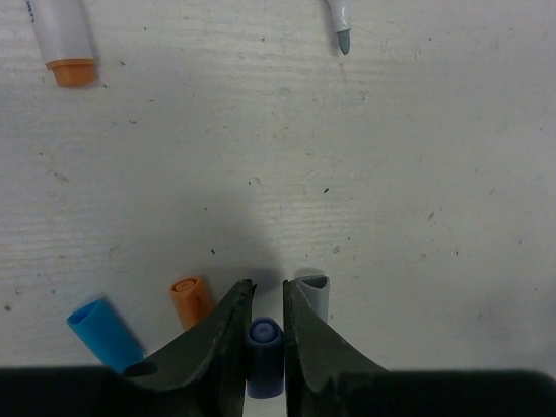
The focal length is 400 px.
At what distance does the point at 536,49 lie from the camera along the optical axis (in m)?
0.16

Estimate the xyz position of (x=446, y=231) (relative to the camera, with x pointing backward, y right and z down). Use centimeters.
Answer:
(-17.1, 7.5, 1.0)

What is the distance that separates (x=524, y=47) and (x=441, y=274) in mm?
100

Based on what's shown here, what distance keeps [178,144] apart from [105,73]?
30mm

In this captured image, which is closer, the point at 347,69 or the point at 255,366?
the point at 255,366

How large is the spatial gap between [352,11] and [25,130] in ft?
0.37

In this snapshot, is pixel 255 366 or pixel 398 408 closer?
pixel 398 408

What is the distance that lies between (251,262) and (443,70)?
0.10m

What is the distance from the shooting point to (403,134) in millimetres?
153

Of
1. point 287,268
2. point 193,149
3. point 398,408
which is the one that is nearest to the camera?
point 398,408

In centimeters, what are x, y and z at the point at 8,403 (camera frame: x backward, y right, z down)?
(-3.2, -2.2, 1.6)

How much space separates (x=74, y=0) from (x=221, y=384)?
4.35 inches

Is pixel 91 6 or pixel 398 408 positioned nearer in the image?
pixel 398 408

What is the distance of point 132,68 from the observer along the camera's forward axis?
0.13m

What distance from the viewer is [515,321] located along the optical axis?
0.20 meters

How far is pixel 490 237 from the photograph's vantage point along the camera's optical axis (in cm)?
17.8

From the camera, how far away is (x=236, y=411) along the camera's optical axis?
101 millimetres

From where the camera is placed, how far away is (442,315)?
0.601 ft

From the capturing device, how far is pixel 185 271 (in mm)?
147

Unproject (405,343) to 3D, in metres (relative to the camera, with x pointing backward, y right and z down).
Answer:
(-0.182, 0.060, 0.064)

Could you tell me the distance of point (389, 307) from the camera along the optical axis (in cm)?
17.4

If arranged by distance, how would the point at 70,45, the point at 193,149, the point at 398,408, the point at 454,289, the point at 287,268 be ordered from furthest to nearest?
the point at 454,289
the point at 287,268
the point at 193,149
the point at 70,45
the point at 398,408

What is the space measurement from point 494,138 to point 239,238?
114 mm
